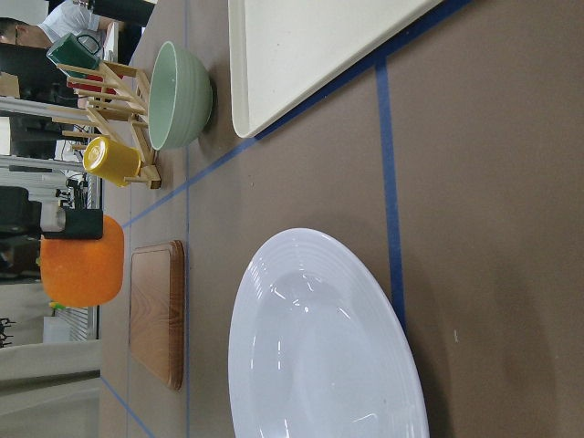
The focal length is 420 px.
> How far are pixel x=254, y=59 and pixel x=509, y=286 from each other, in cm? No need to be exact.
33 centimetres
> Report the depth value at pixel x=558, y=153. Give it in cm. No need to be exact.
18 centimetres
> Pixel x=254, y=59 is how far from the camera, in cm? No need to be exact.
43 centimetres
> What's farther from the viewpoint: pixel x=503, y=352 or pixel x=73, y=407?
pixel x=73, y=407
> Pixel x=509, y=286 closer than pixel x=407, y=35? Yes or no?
yes
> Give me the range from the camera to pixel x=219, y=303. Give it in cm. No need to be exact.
49 centimetres
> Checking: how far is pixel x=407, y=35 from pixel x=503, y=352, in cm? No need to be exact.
19 centimetres
